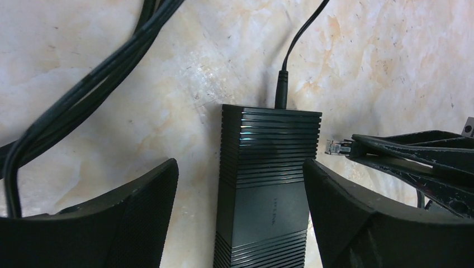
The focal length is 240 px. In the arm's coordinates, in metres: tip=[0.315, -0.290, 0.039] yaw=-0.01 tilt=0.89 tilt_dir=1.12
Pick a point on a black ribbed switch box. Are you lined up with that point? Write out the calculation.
Black ribbed switch box: pixel (269, 137)
Going straight down, the gripper lands at: (240, 165)
Error right in the image ≈ 0.018 m
Error up in the image ≈ 0.017 m
Image right, in the arm's axes = (cos(yaw), sin(yaw)) = (cos(-0.01), sin(-0.01)) = (1.000, -0.010)
Image up, in the arm's axes = (-sin(yaw), cos(yaw)) = (0.010, 1.000)
Move = error right · image right + error up · image up = 0.018 · (1.000, -0.010) + 0.017 · (0.010, 1.000) = (0.018, 0.017) m
Target = tip + move = (0.315, -0.290) + (0.018, 0.017) = (0.333, -0.273) m
Distance to move = √(0.018² + 0.017²) = 0.025 m
Lined up (within 0.02 m)? 0.025 ≥ 0.02, so no
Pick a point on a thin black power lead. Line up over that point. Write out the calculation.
Thin black power lead: pixel (281, 84)
Going straight down, the gripper lands at: (240, 165)
Error right in the image ≈ 0.034 m
Error up in the image ≈ 0.052 m
Image right, in the arm's axes = (cos(yaw), sin(yaw)) = (cos(-0.01), sin(-0.01)) = (1.000, -0.010)
Image up, in the arm's axes = (-sin(yaw), cos(yaw)) = (0.010, 1.000)
Move = error right · image right + error up · image up = 0.034 · (1.000, -0.010) + 0.052 · (0.010, 1.000) = (0.035, 0.052) m
Target = tip + move = (0.315, -0.290) + (0.035, 0.052) = (0.350, -0.238) m
Distance to move = √(0.035² + 0.052²) = 0.063 m
Lined up already (within 0.02 m)? 0.063 ≥ 0.02, so no
